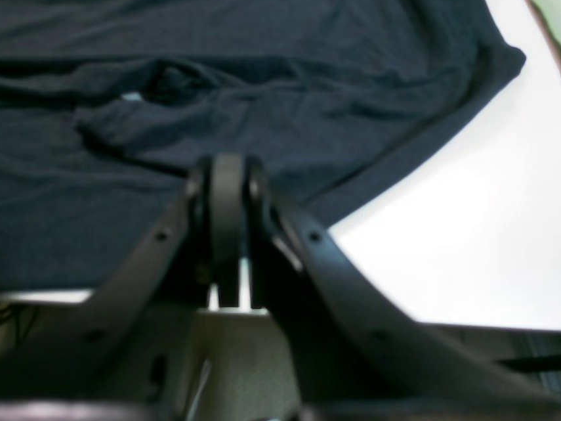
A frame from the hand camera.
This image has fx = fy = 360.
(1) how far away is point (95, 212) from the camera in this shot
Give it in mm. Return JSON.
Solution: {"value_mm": 201}
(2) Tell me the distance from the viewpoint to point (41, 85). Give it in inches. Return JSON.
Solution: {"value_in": 8.6}
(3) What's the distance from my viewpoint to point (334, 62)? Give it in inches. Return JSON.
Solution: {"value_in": 11.5}
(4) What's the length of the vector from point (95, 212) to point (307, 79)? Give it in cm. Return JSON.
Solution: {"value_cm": 18.1}
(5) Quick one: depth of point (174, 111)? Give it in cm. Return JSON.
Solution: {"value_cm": 23.5}
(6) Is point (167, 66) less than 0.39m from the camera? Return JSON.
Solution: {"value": true}
